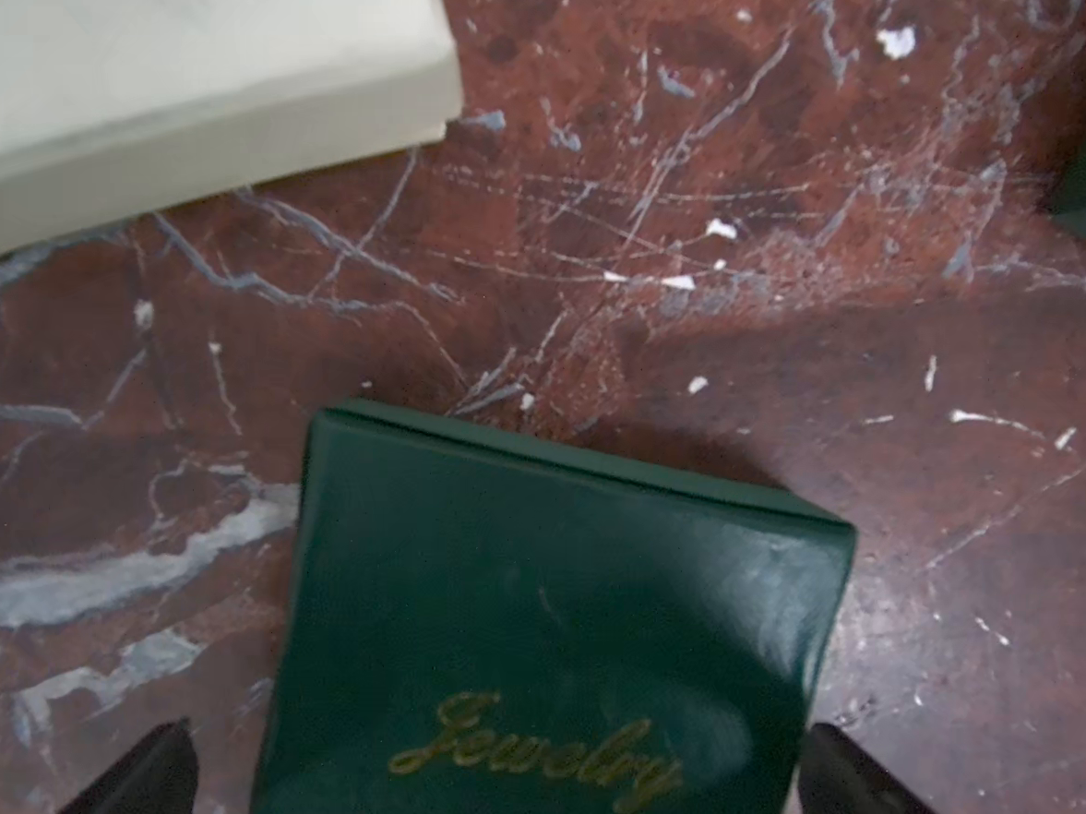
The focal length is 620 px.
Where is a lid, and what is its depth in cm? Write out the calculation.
Location: (531, 625)
Edges: (277, 678), (796, 768)
Size in pixels = √((796 - 277)² + (768 - 678)²) = 527 px
Actual size ≈ 7.9 cm
Distance = focal length · actual size / size in pixels = 620 · 7.9 / 527 = 9.3 cm
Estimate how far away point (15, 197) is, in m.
0.08
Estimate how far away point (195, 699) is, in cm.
11.5
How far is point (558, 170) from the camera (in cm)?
10.8
